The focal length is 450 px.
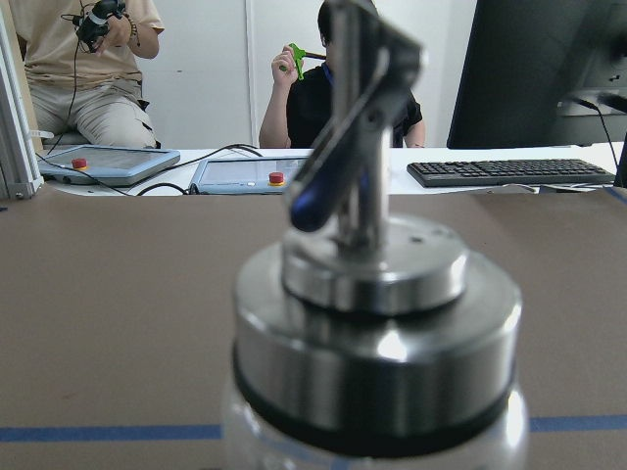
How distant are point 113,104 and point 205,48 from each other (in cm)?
98.2

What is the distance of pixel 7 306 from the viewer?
37.0 centimetres

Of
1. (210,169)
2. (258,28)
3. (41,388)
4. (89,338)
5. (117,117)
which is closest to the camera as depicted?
(41,388)

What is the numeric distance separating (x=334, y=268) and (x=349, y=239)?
0.018m

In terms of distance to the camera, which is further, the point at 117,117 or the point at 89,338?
the point at 117,117

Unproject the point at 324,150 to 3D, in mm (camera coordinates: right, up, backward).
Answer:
(4, 33, -179)

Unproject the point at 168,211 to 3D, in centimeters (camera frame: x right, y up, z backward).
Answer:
(-18.3, 2.7, -56.5)

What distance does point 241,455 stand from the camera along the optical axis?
0.232 metres

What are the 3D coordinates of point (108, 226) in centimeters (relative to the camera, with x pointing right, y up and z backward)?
(-23.8, 0.8, -52.1)

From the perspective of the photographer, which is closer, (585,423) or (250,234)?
(585,423)

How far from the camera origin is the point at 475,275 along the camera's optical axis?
0.822 ft

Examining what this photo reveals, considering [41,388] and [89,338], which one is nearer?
[41,388]

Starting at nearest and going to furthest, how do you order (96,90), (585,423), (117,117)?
(585,423)
(117,117)
(96,90)

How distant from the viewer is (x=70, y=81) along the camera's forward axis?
1.502 meters

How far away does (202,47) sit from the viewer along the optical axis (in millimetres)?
2296

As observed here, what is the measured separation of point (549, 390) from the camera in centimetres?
28.8

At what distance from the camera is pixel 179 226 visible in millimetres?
523

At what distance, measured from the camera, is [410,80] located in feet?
0.549

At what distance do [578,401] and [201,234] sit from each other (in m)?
0.380

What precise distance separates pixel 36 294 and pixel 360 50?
1.178 feet

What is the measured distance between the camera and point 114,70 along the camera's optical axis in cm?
158.2

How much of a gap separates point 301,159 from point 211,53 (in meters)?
1.532

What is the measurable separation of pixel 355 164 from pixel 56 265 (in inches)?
14.69
